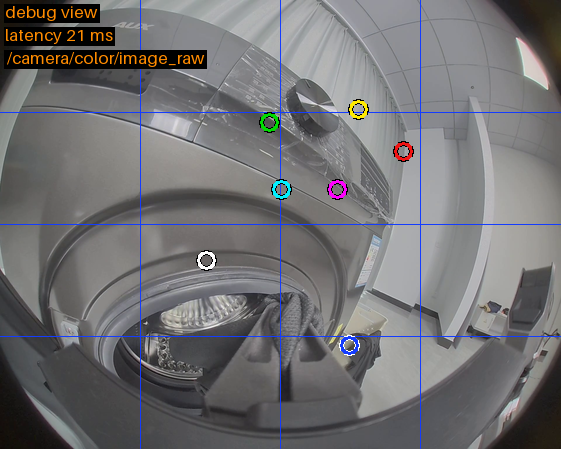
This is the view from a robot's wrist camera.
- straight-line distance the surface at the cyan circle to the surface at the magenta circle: 8.2 centimeters.
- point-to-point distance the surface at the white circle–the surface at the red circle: 313.6 centimeters.
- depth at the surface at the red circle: 198.3 centimeters.
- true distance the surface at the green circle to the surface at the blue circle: 70.6 centimeters.
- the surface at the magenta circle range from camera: 17.9 centimeters.
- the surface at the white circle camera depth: 12.4 centimeters.
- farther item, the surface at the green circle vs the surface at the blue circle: The surface at the blue circle.
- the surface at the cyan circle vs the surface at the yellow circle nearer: The surface at the cyan circle.
